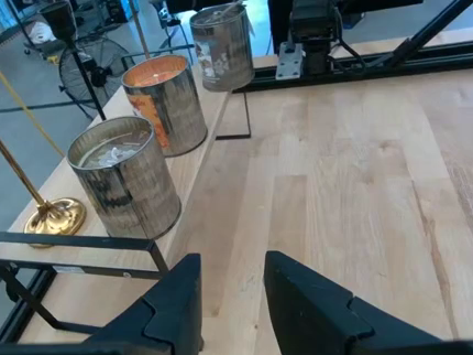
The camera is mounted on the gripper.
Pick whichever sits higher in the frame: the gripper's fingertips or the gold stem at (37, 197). the gold stem at (37, 197)
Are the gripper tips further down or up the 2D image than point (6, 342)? up
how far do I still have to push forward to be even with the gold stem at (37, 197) 9.6 in
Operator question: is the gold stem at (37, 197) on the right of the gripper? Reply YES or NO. NO
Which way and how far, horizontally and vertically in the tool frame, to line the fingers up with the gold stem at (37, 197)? 6.8 in to the left, then 2.5 in down
